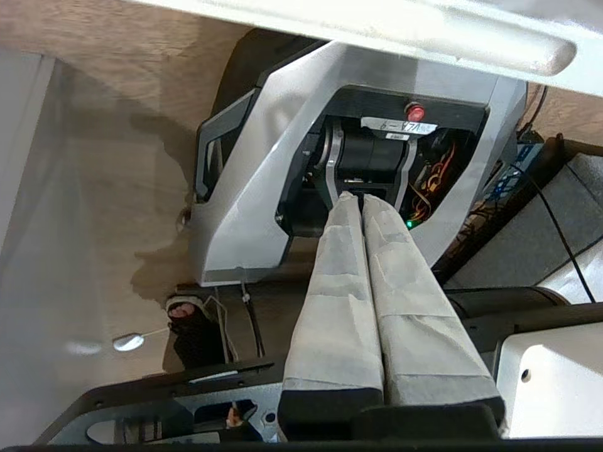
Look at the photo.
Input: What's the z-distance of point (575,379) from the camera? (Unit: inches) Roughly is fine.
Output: 11 in
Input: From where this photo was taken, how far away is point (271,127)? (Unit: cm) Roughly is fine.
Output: 59 cm
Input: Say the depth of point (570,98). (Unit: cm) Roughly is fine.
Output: 98 cm
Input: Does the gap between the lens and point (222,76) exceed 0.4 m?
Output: yes
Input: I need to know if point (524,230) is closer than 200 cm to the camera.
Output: yes
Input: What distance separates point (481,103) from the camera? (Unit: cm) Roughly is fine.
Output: 62 cm
